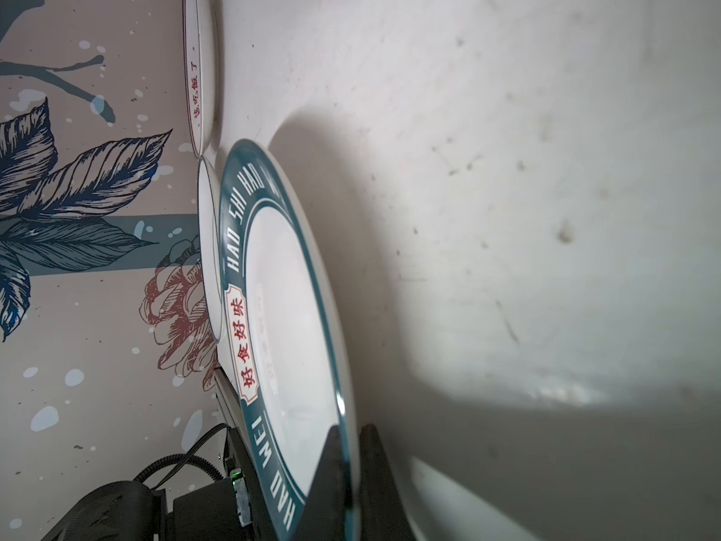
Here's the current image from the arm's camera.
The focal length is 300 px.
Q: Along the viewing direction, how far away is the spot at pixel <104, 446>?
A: 47.9 cm
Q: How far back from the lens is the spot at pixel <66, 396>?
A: 45.6 cm
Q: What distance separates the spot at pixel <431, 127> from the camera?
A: 6.3 cm
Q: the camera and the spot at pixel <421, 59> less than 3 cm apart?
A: no
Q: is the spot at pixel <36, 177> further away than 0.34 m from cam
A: yes
